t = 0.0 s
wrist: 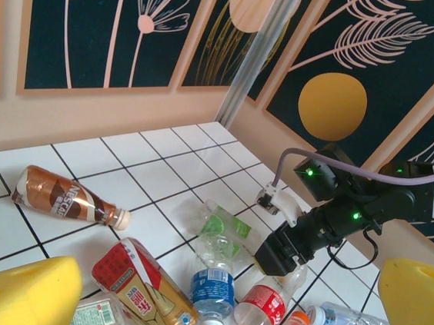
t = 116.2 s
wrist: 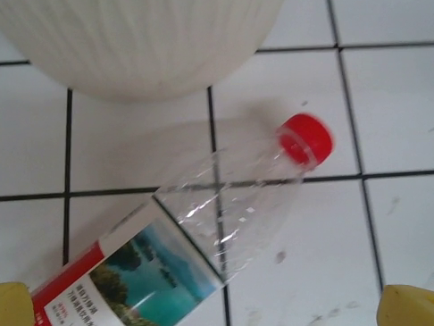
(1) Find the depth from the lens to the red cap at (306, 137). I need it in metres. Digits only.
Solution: 0.201
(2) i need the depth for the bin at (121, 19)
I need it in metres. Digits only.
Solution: 0.150
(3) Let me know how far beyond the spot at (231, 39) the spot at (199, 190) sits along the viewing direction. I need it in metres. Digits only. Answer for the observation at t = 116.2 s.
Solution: 0.043
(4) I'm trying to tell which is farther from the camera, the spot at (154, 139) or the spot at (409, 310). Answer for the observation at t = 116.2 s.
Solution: spot at (154, 139)
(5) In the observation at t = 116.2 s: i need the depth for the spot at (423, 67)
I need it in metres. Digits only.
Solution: 0.271
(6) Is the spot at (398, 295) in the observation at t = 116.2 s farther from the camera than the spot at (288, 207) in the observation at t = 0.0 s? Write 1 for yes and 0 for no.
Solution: 0
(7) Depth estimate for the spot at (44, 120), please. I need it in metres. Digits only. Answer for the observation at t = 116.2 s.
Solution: 0.241
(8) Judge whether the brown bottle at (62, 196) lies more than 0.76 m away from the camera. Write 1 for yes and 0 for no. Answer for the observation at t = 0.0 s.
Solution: 0
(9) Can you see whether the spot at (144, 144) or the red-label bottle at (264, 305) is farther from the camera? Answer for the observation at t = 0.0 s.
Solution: spot at (144, 144)
